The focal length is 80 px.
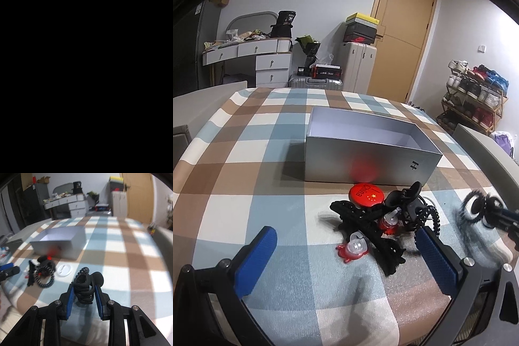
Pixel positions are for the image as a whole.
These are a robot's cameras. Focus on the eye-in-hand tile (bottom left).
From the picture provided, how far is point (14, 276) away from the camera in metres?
0.209

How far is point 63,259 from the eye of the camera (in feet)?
0.793

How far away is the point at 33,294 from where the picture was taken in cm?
15.7

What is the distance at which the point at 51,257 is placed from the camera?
0.254 m

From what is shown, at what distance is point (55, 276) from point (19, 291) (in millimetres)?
126

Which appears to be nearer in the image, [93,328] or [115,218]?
[93,328]

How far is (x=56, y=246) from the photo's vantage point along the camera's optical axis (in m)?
0.218

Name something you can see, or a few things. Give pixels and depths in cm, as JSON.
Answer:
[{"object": "white round disc", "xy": [64, 270], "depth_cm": 20.2}]

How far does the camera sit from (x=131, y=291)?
5.47 inches

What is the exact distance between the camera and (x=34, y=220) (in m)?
1.722

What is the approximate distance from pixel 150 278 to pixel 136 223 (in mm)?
444

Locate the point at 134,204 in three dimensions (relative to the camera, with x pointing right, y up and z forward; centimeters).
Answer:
(118.6, 140.2, 143.9)

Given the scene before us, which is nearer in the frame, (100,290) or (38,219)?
(100,290)

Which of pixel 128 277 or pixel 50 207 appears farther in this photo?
pixel 50 207

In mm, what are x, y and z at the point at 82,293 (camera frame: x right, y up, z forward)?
(-6, -47, 109)

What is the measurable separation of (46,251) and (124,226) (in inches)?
15.85

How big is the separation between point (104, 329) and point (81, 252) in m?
0.212

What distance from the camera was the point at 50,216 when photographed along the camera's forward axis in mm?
1800
